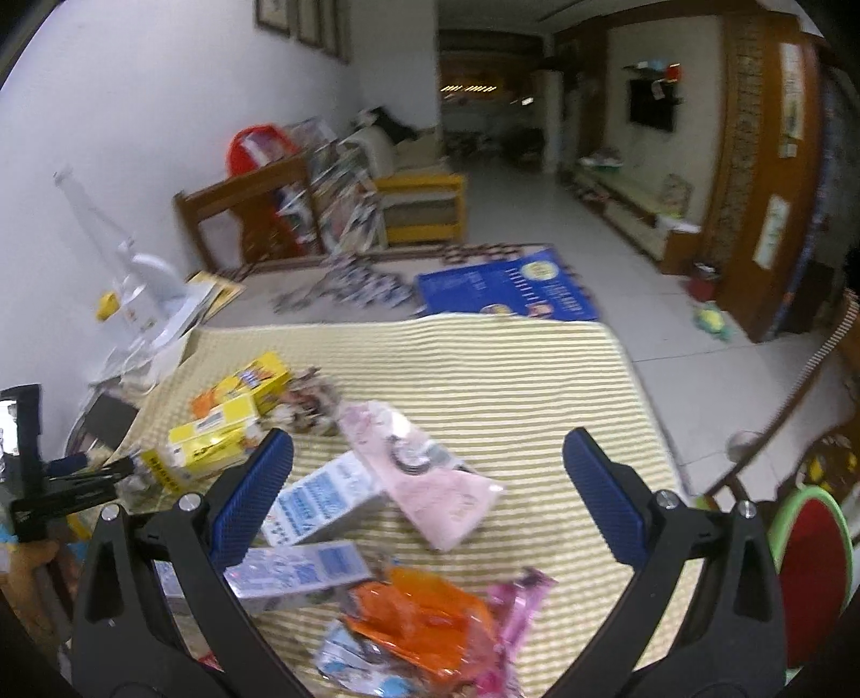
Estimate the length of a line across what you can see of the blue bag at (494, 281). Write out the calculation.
Real size: about 28.2 cm
Edges: (415, 278), (582, 286)
Size in pixels = sqrt((582 - 415)^2 + (286 - 278)^2) = 167 px
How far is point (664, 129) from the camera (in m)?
1.839
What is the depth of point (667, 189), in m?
2.083
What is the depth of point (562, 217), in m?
2.777
